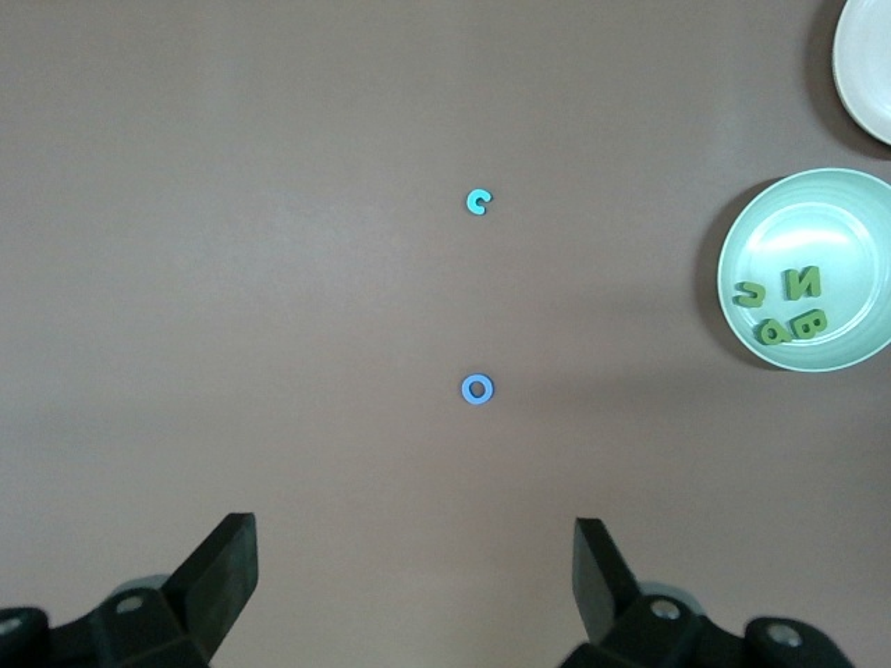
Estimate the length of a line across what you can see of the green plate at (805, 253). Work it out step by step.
Real span ~ 19.4 cm
Opposite edges: (803, 173), (803, 370)
Span in the image = 370 - 173 = 197 px
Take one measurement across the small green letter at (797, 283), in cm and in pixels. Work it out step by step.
Real span ~ 3.3 cm
Opposite edges: (785, 285), (819, 280)
Span in the image = sqrt((819 - 785)**2 + (285 - 280)**2) = 34 px
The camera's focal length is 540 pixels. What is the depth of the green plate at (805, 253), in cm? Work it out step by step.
Depth = focal length * real span / span in the image = 540 * 19.4 / 197 = 53.2 cm
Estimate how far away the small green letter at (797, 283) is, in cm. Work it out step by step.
Depth = focal length * real span / span in the image = 540 * 3.3 / 34 = 52.4 cm
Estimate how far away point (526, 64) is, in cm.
53.6
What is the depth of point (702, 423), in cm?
57.5
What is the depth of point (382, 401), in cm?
59.2
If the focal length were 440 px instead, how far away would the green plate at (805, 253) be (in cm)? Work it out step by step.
Depth = focal length * real span / span in the image = 440 * 19.4 / 197 = 43.3 cm
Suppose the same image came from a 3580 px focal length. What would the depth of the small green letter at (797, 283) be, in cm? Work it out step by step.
Depth = focal length * real span / span in the image = 3580 * 3.3 / 34 = 347.5 cm
